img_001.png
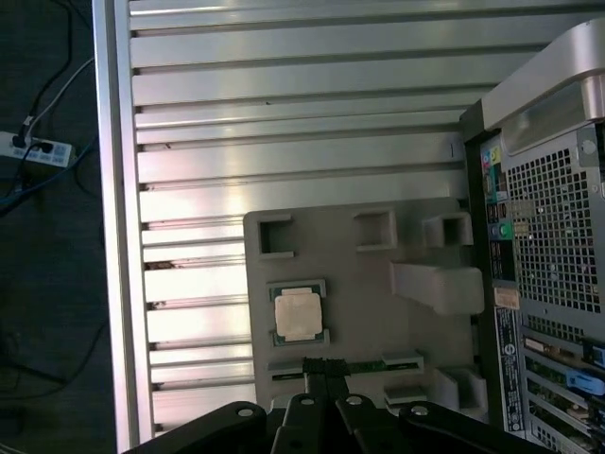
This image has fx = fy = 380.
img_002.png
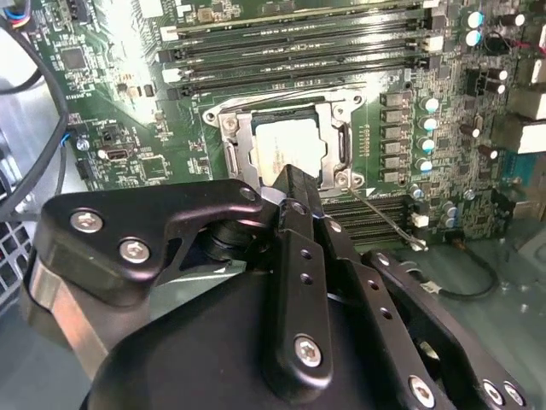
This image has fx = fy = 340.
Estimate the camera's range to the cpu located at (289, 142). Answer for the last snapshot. 22.0 cm.
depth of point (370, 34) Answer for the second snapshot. 19.8 cm.
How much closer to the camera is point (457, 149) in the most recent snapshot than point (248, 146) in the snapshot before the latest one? 14.3 cm.
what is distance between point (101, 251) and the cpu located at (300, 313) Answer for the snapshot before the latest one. 103.0 cm.
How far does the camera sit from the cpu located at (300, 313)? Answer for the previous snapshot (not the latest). 35.0 cm.
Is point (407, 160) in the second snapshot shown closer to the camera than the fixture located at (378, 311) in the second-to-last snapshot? Yes.
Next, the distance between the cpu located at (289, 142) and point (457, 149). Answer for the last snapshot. 11.9 cm.
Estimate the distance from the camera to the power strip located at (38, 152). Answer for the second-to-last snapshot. 115.0 cm.
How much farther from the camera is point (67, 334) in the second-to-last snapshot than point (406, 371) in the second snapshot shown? 108.6 cm.
